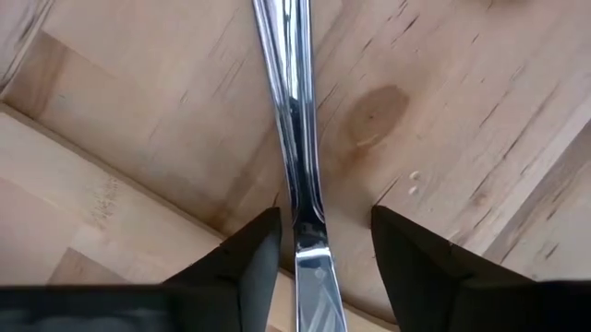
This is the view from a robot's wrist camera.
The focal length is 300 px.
- From the wrist camera, does the metal utensil @ x=295, y=166 show up left or right of the gripper?
- Left.
- To aim straight at the metal utensil @ x=295, y=166, how far up or down in the tool frame should the gripper travel?
- 22 millimeters up.
- What is the distance between the camera and the metal utensil @ x=295, y=166?
- Approximately 96 millimeters.
